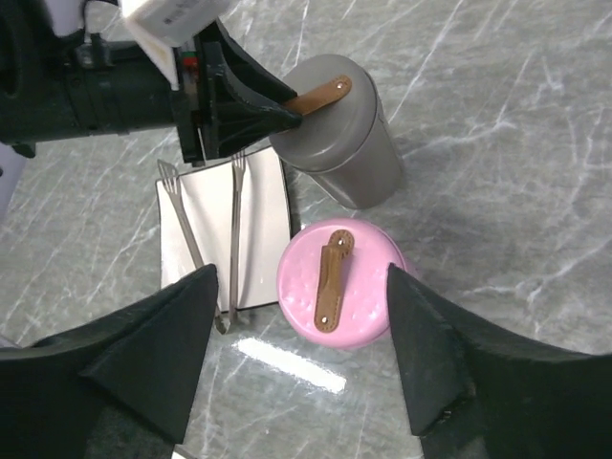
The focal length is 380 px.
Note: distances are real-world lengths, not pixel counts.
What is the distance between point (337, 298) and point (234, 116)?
15.8 centimetres

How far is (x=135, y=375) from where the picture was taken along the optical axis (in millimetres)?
84

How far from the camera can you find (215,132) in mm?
267

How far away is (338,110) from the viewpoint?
0.321 metres

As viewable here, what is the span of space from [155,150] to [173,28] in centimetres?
48.8

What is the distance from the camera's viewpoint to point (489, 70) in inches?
17.94

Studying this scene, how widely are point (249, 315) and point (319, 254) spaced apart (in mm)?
236

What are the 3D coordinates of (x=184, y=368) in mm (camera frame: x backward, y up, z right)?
(-115, -43, -40)

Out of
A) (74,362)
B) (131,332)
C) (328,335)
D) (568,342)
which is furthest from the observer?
(568,342)

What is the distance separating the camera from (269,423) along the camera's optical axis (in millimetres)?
465

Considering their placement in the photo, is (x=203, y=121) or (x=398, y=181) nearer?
(x=203, y=121)

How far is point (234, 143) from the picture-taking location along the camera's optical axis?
300mm

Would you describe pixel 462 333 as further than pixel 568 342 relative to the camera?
No

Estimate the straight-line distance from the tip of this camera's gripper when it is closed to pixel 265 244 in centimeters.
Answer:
35.9

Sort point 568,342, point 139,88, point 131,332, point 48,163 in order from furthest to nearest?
1. point 48,163
2. point 568,342
3. point 139,88
4. point 131,332

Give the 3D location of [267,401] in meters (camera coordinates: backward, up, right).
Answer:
(-0.471, -0.219, -0.058)

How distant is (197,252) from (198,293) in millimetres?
415

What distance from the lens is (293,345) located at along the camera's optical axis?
0.474m

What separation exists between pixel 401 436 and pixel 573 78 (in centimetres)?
44.2

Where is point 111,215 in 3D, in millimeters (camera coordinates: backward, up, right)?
(-639, 20, -345)

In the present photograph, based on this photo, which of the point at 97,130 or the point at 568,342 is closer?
the point at 97,130

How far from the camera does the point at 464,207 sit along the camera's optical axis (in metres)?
0.434

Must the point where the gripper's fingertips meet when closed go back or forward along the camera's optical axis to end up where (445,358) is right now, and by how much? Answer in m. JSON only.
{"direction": "back", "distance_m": 0.066}

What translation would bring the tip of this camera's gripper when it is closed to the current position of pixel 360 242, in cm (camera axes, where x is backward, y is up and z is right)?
(-15.1, 0.7, 4.3)

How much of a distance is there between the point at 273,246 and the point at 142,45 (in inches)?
13.03

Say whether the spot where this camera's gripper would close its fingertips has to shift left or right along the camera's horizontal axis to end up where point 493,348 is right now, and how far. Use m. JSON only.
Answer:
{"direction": "right", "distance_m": 0.039}

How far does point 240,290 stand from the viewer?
19.78 inches
